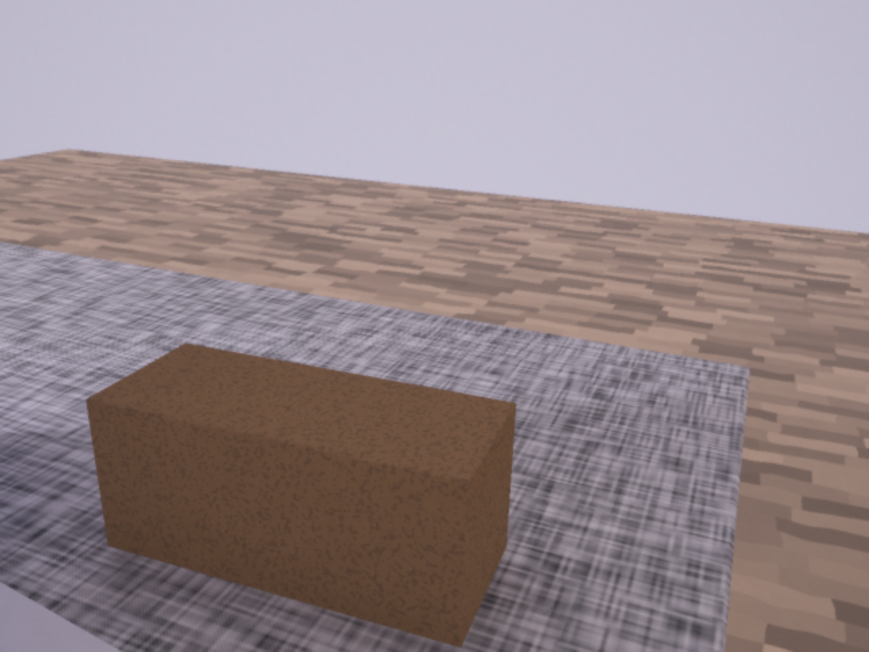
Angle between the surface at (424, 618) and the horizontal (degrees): 90°
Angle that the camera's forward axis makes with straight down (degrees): 69°
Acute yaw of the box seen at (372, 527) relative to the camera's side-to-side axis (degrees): 20°
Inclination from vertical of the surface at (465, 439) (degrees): 90°
